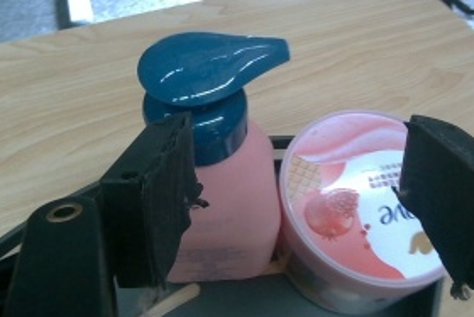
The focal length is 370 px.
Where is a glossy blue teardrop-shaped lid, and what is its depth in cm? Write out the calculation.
Pixel: (197, 65)
Opposite edges: (137, 69), (270, 69)
Size in pixels = 270 - 137 = 133 px
Physical size ≈ 4.3 cm
Depth = focal length × physical size / size in pixels = 370 × 4.3 / 133 = 12.0 cm
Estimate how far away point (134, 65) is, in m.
0.320
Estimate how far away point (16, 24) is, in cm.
124.7
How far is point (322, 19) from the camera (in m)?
0.374
